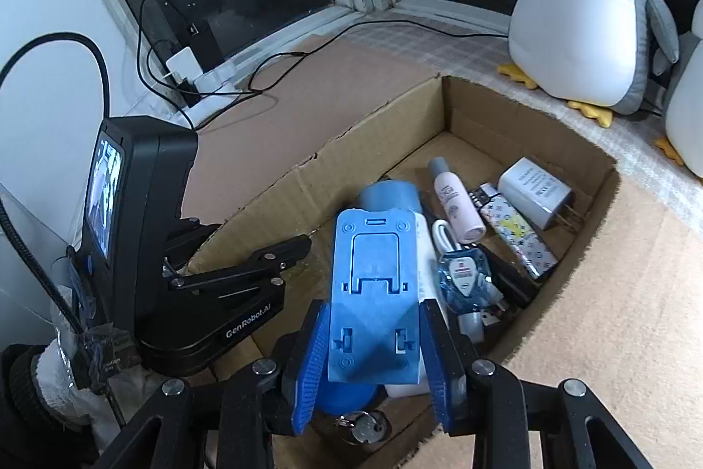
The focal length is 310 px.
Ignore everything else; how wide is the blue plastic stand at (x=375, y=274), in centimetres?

roughly 3.5 cm

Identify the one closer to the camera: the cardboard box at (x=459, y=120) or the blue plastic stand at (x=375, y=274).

The blue plastic stand, by the look of it.

